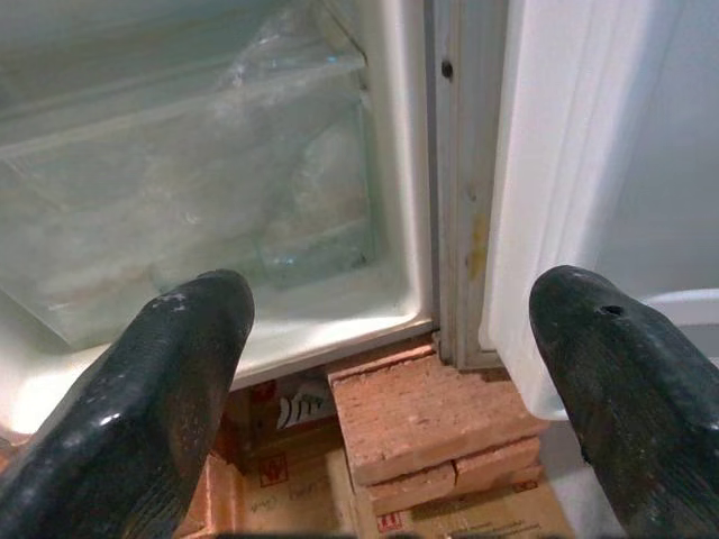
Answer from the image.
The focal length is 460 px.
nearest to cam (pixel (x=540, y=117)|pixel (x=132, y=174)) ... pixel (x=540, y=117)
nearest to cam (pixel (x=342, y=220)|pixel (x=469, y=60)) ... pixel (x=469, y=60)
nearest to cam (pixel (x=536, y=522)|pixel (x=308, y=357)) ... pixel (x=308, y=357)
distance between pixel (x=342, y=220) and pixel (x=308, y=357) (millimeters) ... 140
